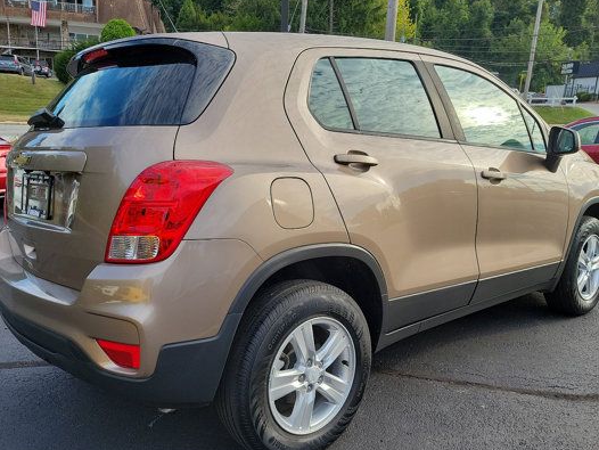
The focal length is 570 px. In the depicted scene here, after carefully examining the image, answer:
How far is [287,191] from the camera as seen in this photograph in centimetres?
228

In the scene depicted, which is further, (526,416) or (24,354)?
(24,354)

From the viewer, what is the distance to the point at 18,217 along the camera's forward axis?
269 cm

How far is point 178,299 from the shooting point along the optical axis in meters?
2.06

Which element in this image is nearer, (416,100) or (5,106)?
(416,100)

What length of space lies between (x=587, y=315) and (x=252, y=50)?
11.4 feet

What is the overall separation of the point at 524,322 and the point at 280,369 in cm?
253

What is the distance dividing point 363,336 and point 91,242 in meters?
1.26

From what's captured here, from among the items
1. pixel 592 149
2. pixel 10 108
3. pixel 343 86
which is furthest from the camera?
pixel 10 108

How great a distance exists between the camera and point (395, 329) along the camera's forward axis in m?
2.88

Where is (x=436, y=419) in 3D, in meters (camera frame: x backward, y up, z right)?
(-2.85, -0.99, 0.70)

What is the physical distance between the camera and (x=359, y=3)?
1658 inches

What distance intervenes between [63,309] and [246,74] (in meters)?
1.21

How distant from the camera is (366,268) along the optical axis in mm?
2633

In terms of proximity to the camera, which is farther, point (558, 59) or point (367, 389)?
point (558, 59)

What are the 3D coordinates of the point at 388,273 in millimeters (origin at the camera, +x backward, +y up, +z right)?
(-2700, -235, 429)

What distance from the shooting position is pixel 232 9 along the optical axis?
48.3 m

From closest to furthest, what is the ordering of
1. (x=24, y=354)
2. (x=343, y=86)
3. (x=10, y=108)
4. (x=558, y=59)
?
(x=343, y=86) < (x=24, y=354) < (x=10, y=108) < (x=558, y=59)

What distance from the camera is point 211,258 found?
210 centimetres

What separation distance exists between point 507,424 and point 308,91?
1.90m

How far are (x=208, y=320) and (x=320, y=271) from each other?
2.28 feet

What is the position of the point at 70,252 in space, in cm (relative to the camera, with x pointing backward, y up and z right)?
(-227, -11, -91)

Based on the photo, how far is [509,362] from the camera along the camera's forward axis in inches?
139
